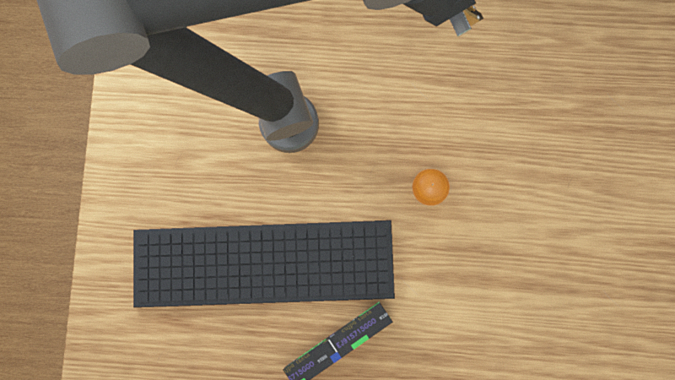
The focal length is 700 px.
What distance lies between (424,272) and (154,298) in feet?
1.48

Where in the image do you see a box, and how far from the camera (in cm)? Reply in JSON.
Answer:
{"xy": [337, 345], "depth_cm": 110.7}

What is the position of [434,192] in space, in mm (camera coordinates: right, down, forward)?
(156, 3, 1123)

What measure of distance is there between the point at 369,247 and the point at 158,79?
0.47 m

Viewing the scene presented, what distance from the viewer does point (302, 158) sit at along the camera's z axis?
3.919 feet

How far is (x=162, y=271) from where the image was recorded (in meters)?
1.16

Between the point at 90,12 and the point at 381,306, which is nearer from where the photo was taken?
the point at 90,12

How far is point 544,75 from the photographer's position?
1.20 m

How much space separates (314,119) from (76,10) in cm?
63.8

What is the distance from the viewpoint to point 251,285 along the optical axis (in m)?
1.16

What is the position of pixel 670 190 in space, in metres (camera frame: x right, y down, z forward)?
(0.558, 0.001, 1.162)

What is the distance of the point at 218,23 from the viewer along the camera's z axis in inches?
48.44

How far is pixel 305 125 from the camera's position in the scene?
106.6cm

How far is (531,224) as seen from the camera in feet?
3.82

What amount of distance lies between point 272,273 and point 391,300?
0.669 ft

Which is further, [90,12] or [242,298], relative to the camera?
[242,298]

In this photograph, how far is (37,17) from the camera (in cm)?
207.1

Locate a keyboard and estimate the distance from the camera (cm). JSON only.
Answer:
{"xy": [263, 263], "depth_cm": 116.1}
